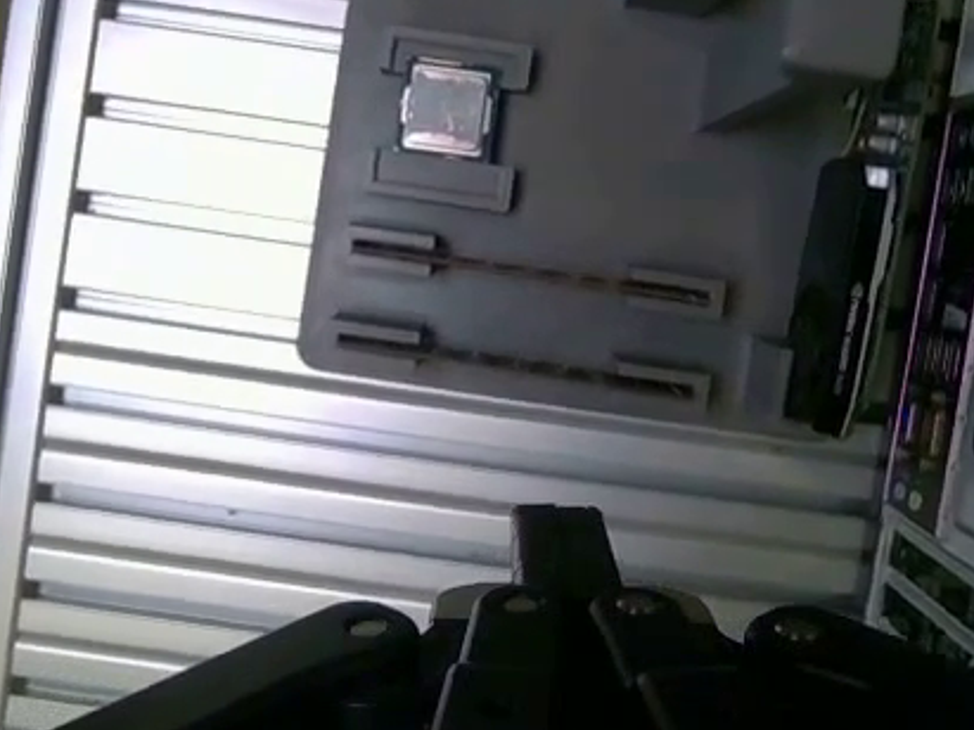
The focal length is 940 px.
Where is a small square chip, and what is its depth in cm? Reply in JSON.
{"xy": [449, 110], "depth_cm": 35.7}
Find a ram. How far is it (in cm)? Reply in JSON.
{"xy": [534, 271], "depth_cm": 36.7}
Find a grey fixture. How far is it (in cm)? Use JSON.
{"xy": [776, 240], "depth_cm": 36.9}
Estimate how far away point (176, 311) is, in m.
0.376
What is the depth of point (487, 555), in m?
0.378
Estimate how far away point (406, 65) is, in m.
0.361
